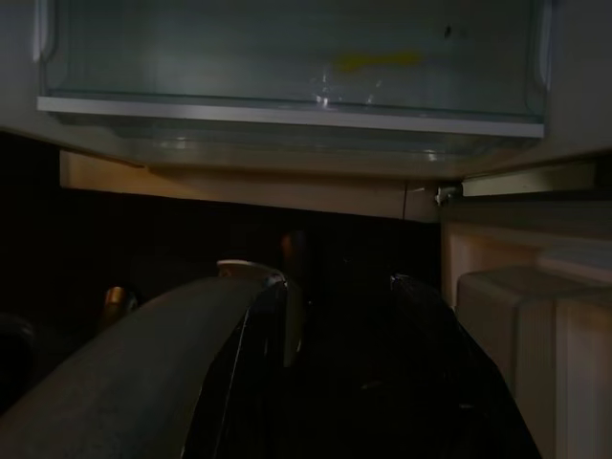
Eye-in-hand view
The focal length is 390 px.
1. How far do you reckon the point at (579, 117) is from the point at (46, 128), in mm?
Looks like 466mm.
2. Need depth of the point at (579, 117) from the camera. Use mm.
The point at (579, 117) sits about 304mm away.
3. Find the depth of the point at (559, 95). Use mm.
Around 324mm.
4. Distance between the point at (27, 47) and the point at (546, 140) please
Use mm.
457mm or so.
5. Which is the far one, the point at (46, 128) or the point at (566, 275)?
The point at (46, 128) is the farther one.
6. which one closer to camera, the point at (446, 308) or the point at (546, 140)?
The point at (446, 308) is nearer the lens.
7. Checking: how far is the point at (27, 47) from my camera right now, in mm?
About 330mm from the camera.
8. Distance of the point at (446, 308) relative to the point at (566, 275), in mm?
I get 226mm.
